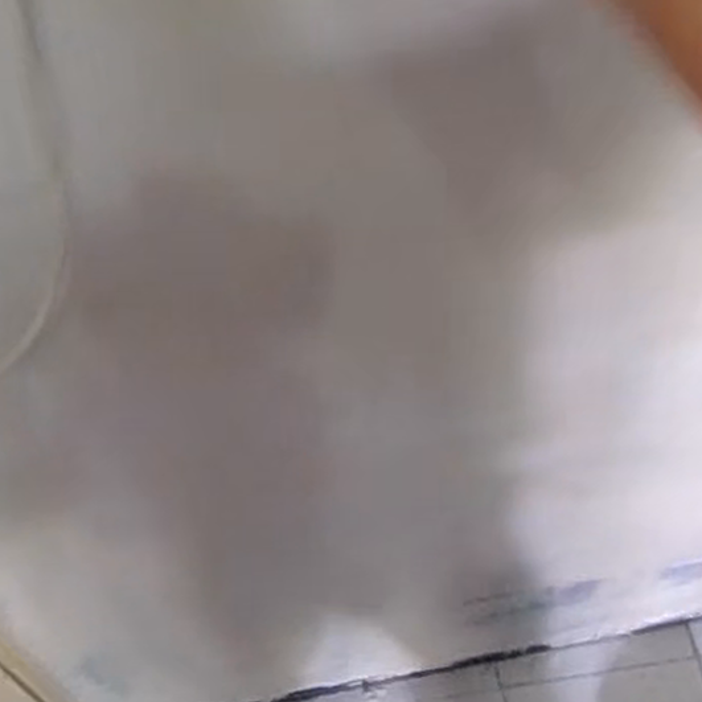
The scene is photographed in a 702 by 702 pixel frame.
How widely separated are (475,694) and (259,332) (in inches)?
40.41

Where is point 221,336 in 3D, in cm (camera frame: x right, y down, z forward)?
(-8.1, -0.8, 63.7)

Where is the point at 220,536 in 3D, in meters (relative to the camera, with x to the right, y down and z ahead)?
(-0.120, 0.170, 0.924)

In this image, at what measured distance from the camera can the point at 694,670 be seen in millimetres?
1524

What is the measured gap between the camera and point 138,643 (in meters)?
1.130

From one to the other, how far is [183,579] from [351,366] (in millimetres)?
434

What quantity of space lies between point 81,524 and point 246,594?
31.6 cm

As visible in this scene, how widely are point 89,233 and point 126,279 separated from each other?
0.049 meters

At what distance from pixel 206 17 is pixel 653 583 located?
1.101 meters

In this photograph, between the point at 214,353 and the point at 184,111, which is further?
the point at 214,353

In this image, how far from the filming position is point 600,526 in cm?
115.8

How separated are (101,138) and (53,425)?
10.89 inches

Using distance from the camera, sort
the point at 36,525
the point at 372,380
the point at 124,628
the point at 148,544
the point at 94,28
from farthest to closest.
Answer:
the point at 124,628 > the point at 148,544 > the point at 36,525 > the point at 372,380 > the point at 94,28

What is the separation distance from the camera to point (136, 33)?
42.4cm

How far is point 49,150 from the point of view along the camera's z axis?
1.533 ft

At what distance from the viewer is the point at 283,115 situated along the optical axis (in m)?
0.468

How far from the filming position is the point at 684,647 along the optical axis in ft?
5.059

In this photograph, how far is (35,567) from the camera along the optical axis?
0.858 metres

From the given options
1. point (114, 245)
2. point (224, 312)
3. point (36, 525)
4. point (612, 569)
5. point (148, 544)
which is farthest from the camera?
point (612, 569)

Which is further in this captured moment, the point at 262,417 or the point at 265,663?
the point at 265,663

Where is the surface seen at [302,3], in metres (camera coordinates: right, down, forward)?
(-0.020, -0.136, 0.421)

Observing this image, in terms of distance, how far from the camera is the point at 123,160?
0.481 metres

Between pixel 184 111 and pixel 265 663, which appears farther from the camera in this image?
pixel 265 663
